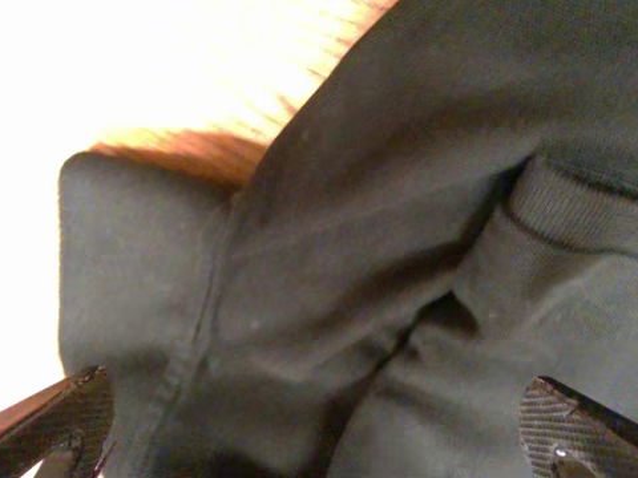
Input: how far left right up down to get on the black fabric located at 480,239
In inches, please. Answer in JSON. Count right and up as positive.
Output: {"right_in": 2.0, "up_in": 0.5}
Input: How much further along its pointing direction must the tool tip go to reach the level of the black fabric located at 480,239 in inches? Answer in JSON.
Output: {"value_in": 2.0}
